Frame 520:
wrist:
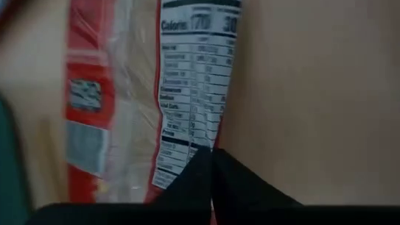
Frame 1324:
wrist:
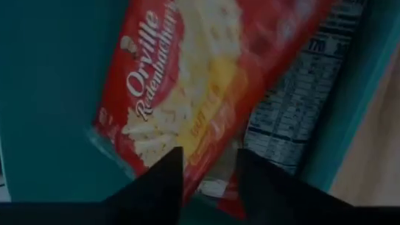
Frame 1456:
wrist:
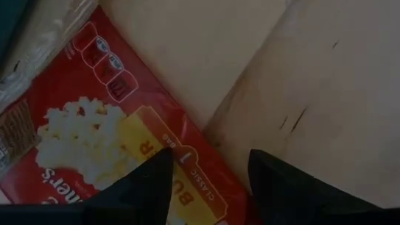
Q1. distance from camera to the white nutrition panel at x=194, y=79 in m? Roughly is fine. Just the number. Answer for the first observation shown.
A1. 0.12

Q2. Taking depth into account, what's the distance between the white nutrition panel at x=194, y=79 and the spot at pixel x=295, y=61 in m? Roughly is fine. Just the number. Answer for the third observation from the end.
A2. 0.05

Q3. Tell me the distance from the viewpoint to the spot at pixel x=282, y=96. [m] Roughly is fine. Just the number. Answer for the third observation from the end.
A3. 0.12

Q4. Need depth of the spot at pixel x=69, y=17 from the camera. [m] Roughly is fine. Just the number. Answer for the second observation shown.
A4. 0.16

